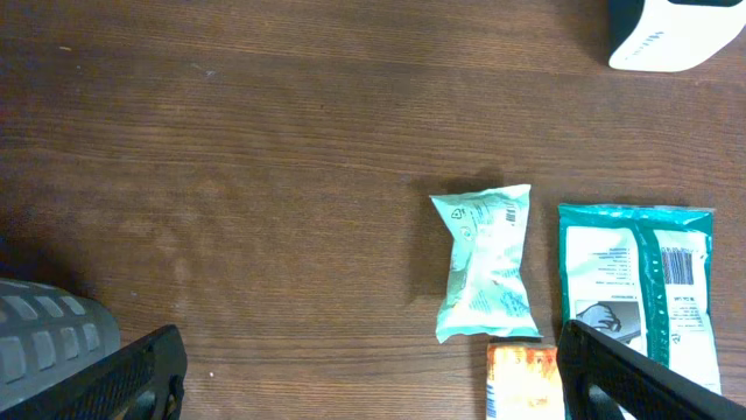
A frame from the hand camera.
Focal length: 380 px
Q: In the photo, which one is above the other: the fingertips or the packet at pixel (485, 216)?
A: In the photo, the packet at pixel (485, 216) is above the fingertips.
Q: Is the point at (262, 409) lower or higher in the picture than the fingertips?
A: In the picture, the point at (262, 409) appears lower than the fingertips.
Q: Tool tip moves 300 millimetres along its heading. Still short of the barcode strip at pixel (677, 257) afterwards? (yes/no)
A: No
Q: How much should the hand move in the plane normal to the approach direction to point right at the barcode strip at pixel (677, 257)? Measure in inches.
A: Move the gripper 10.4 inches to the right and 4.2 inches down.
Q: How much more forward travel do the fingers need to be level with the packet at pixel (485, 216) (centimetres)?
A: 19.2 centimetres from the fingertips.
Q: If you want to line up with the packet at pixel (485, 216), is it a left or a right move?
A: Going by the photo, right.
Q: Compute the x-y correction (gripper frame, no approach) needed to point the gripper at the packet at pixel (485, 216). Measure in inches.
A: In the tool frame, pointing the fingers straight at the packet at pixel (485, 216) calls for a shift of 3.4 inches to the right and 2.4 inches down.
